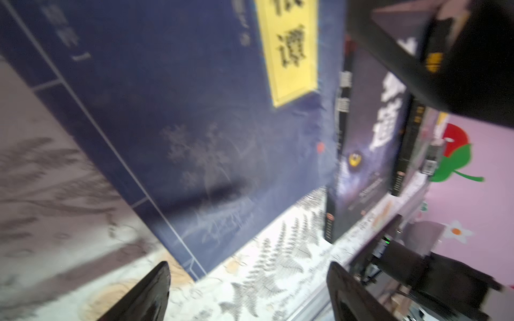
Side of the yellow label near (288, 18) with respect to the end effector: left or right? That's right.
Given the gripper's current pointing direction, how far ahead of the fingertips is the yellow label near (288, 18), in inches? 1.7 in or so.
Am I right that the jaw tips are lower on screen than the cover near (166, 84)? Yes.
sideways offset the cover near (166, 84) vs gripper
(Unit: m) Just about 0.034 m left.
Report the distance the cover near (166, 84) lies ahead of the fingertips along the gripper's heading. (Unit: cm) Something like 1.6 cm.
